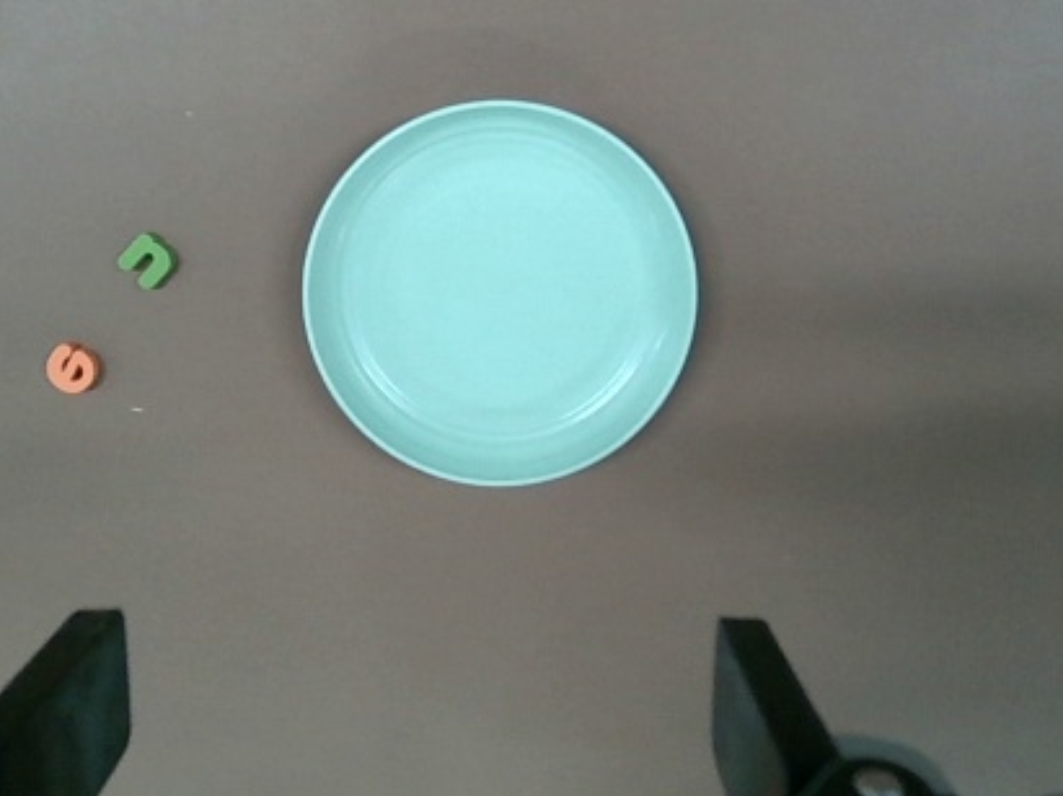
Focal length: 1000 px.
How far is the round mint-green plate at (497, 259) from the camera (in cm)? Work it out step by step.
Actual span ~ 19.8 cm
Edges: (303, 293), (697, 293)
Span in the image = 697 - 303 = 394 px
Distance from the camera = focal length * actual span / span in the image = 1000 * 19.8 / 394 = 50.3 cm
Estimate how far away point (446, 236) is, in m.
0.519
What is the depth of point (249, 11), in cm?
50.5
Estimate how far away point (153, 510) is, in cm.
55.4
